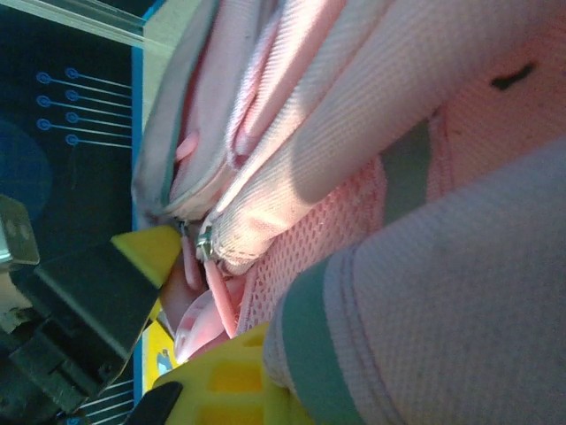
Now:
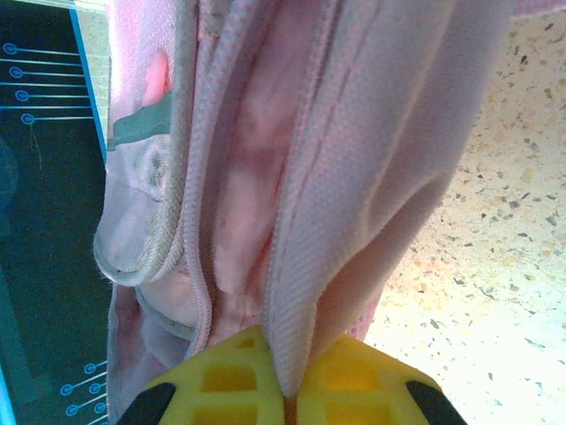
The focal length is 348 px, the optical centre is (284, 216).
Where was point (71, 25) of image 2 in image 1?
[130, 61]
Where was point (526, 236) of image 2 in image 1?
out of view
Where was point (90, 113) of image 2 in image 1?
[129, 143]
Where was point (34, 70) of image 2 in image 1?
[89, 96]
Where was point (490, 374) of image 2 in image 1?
out of view
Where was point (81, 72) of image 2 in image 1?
[130, 103]
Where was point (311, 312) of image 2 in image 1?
moved
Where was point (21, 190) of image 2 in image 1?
[49, 207]
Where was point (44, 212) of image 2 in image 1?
[66, 231]
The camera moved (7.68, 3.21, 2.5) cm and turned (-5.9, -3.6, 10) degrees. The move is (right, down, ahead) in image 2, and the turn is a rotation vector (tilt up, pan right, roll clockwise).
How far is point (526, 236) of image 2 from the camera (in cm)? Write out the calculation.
Match in image 1: out of view, so can't triangulate
Estimated depth: about 12.7 cm
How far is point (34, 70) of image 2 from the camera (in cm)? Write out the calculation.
Match in image 1: (89, 96)
Lens distortion: small
With the camera's turn undone = (89, 96) rotated by (5.9, 3.6, -10) degrees = (90, 94)
Shift in x = 90 - 34 = 56 px
Pixels from centre = 90 - 284 = -194 px
Depth = (focal length * move right - pixels from centre * move ahead) / shift = (348 * 7.68 - (-194) * 2.5) / 56 = (2672.64 - (-485)) / 56 = 3157.64 / 56 = 56.4 cm
